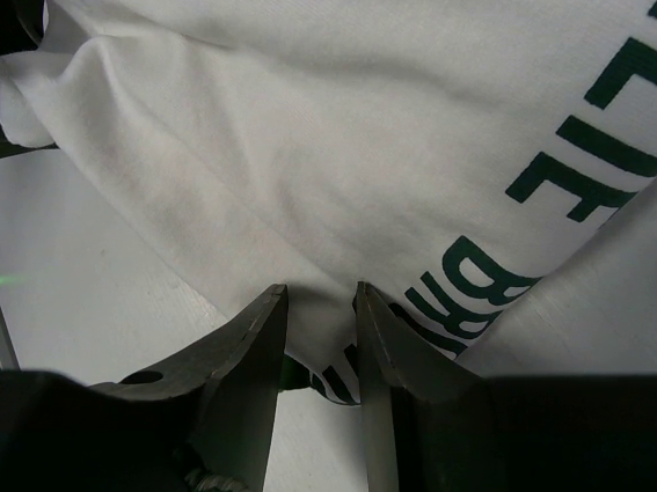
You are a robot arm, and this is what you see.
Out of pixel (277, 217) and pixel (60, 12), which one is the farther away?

pixel (60, 12)

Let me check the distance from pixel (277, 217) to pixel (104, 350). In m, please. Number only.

0.214

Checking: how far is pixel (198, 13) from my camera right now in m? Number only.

0.142

